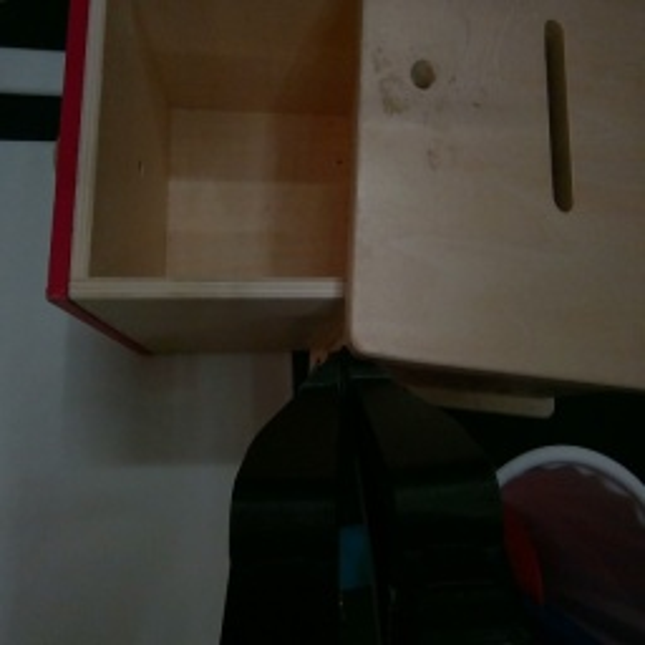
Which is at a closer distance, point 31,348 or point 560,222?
point 560,222

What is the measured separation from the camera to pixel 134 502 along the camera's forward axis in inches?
7.64

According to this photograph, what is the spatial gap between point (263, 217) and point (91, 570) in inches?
6.22

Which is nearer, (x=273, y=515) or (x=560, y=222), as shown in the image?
(x=273, y=515)

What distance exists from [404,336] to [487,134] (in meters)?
0.064

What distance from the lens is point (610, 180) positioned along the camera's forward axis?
0.460 feet

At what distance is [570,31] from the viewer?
0.486ft

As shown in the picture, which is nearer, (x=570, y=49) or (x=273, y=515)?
(x=273, y=515)

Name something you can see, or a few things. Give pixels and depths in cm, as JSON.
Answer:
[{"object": "tray", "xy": [215, 165], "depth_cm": 22.8}, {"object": "slotted casing", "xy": [505, 192], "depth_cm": 13.6}]

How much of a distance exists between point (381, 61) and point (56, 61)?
0.665 feet

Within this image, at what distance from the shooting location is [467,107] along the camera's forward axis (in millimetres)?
139

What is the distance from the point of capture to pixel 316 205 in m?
0.233

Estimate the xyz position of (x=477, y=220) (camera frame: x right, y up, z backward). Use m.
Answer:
(0.051, 0.025, -0.133)

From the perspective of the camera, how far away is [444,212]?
132mm

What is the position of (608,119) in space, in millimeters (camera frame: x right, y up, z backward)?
(104, 55, -144)

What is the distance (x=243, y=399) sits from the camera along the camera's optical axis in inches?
8.36

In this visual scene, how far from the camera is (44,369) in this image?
0.198m

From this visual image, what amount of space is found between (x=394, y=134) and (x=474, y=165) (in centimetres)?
2.9
